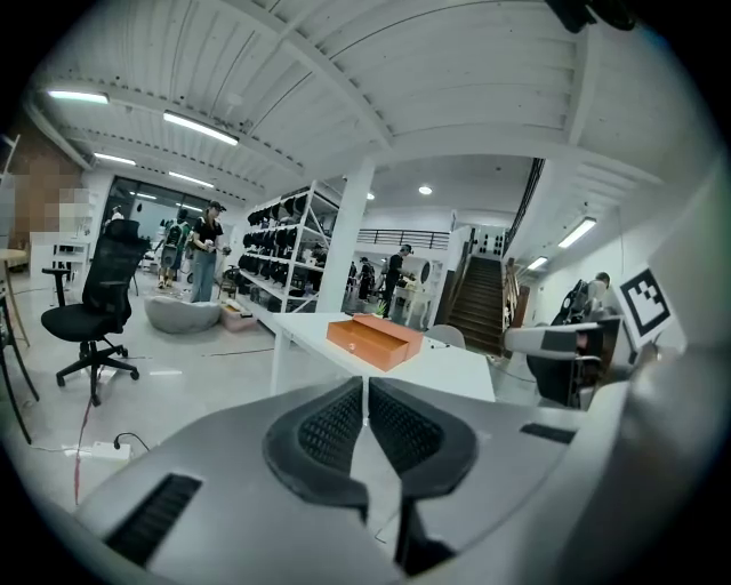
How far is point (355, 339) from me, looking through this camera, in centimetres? Depth: 48.8 centimetres.
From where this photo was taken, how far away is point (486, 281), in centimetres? The camera is 500.5 centimetres from point (486, 281).
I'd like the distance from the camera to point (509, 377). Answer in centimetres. Its depth is about 212.4 centimetres.
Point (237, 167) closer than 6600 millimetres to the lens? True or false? true
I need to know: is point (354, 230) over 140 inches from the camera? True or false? false
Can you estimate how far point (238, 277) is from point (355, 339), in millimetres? My estimate is 3643 millimetres.
